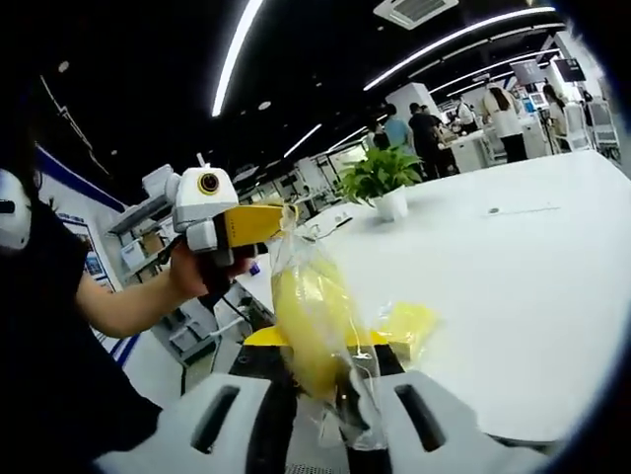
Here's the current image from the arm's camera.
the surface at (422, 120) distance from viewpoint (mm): 2539
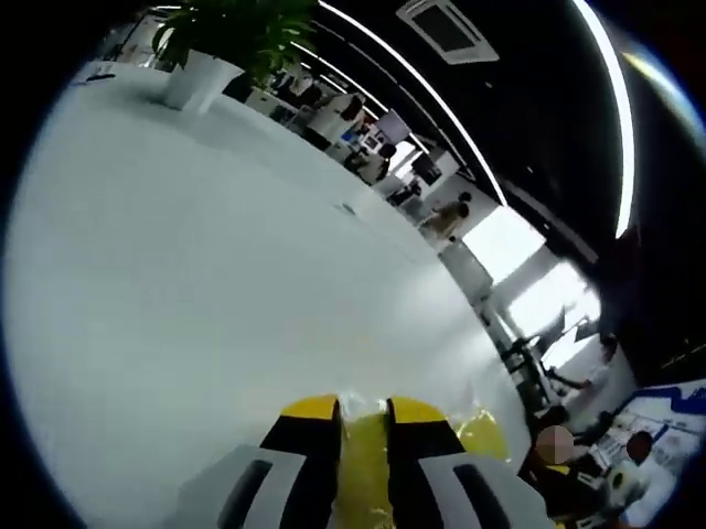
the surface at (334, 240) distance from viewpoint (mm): 333
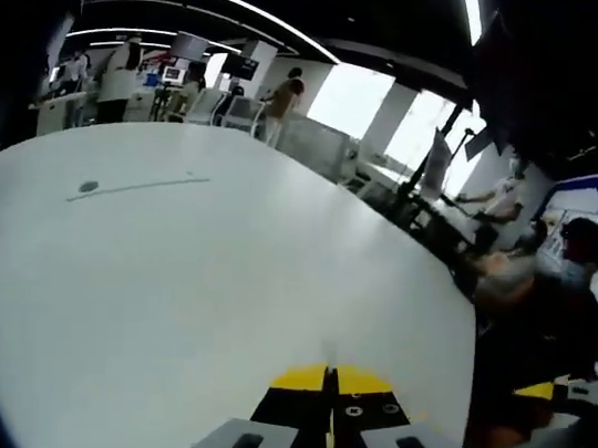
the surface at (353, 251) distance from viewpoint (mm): 404
